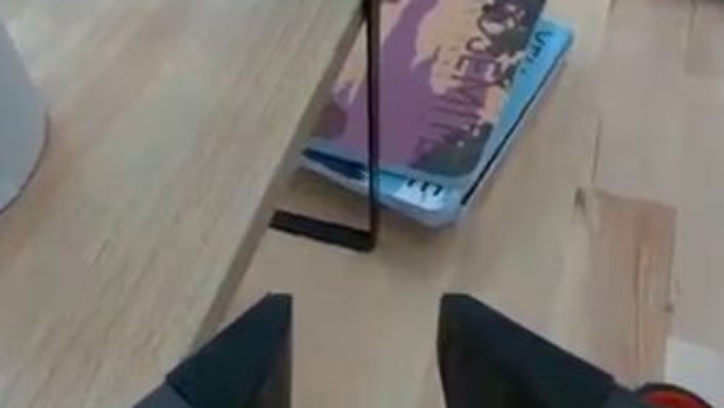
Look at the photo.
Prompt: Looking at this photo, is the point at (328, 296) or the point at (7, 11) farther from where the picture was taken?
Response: point at (328, 296)

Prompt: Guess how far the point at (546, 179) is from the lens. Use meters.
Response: 0.358

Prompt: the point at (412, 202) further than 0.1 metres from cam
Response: yes

